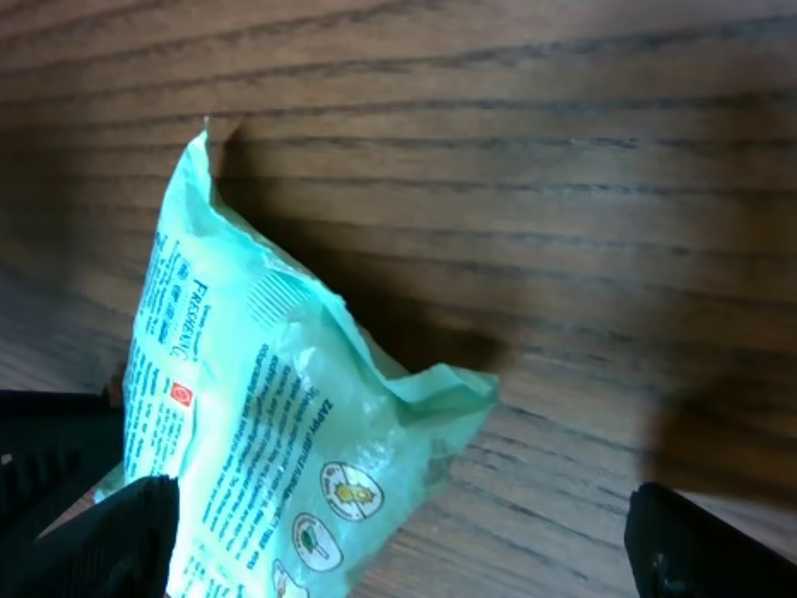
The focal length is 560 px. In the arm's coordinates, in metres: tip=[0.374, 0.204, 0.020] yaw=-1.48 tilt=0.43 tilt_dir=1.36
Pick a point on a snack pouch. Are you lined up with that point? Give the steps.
Snack pouch: at (305, 438)
Going straight down, the gripper lands at: (430, 472)
Error right in the picture ≈ -0.026 m
Error up in the picture ≈ 0.002 m
Picture right, in the arm's axes = (cos(yaw), sin(yaw)) = (cos(-1.48), sin(-1.48)) = (0.091, -0.996)
Picture up, in the arm's axes = (-sin(yaw), cos(yaw)) = (0.996, 0.091)
Move = error right × picture right + error up × picture up = -0.026 × (0.091, -0.996) + 0.002 × (0.996, 0.091) = (0.000, 0.026) m
Target = tip + move = (0.374, 0.204) + (0.000, 0.026) = (0.374, 0.230) m
Distance to move = √(0.000² + 0.026²) = 0.026 m
Lined up (within 0.02 m)? 0.026 ≥ 0.02, so no
